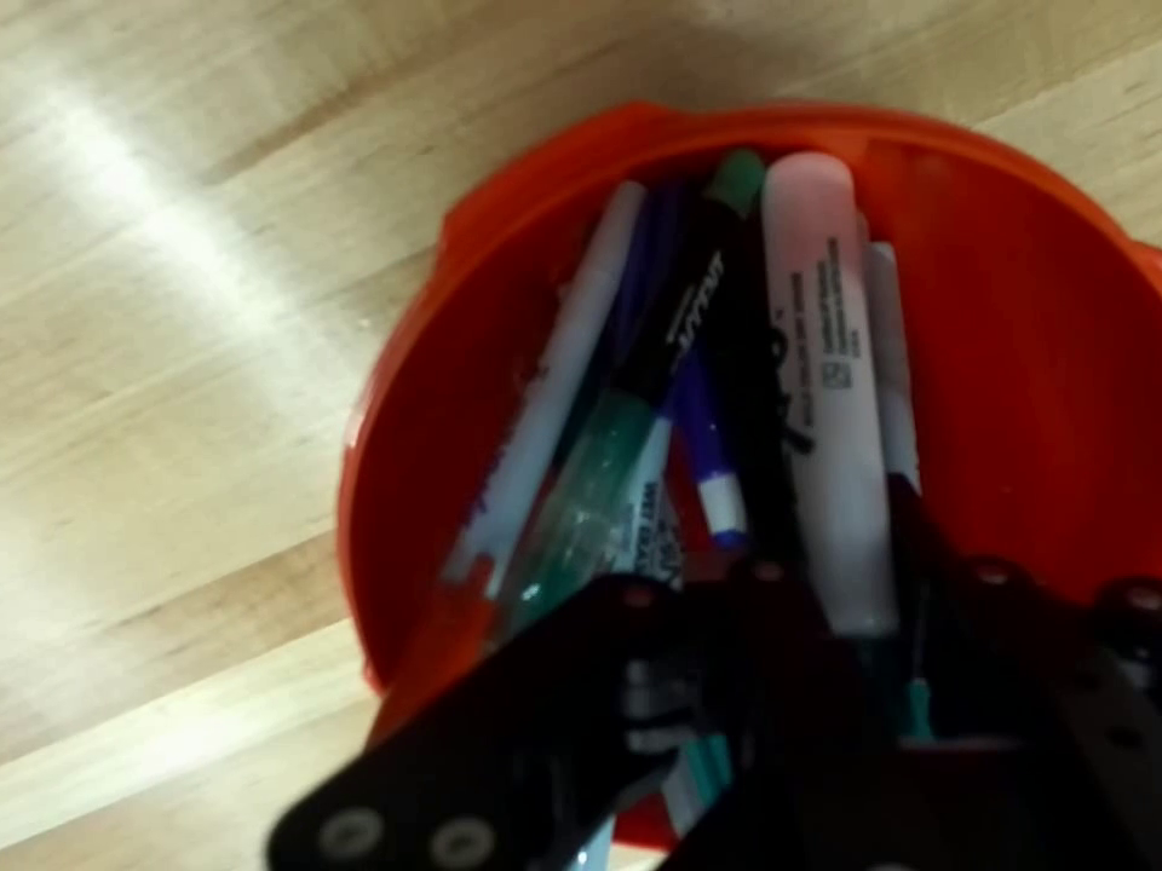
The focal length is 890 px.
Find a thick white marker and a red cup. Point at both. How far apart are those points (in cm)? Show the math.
Thick white marker: at (826, 401), depth ≈ 15.1 cm
Red cup: at (1056, 364), depth ≈ 17.1 cm
Gap across the image ≈ 4.8 cm
Depth gap = 17.1 - 15.1 = 2.0 cm
Distance = √(gap across the image² + depth gap²) = √(4.8² + 2.0²) = 5.2 cm
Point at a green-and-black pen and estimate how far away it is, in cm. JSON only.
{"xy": [686, 301], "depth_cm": 17.1}
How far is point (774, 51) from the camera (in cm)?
18.0
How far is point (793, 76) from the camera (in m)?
0.183
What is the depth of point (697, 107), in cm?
18.4
